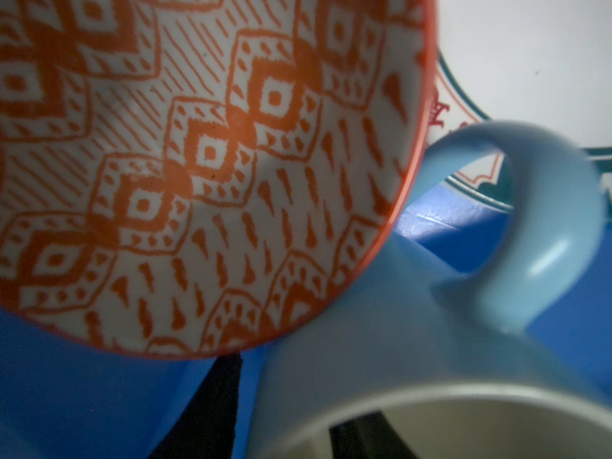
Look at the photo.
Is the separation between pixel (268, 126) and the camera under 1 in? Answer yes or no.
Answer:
no
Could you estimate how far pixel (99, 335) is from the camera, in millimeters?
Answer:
68 mm
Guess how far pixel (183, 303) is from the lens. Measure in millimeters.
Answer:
77 mm
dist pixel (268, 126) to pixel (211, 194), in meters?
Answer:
0.032 m
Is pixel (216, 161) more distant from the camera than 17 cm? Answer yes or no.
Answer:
no
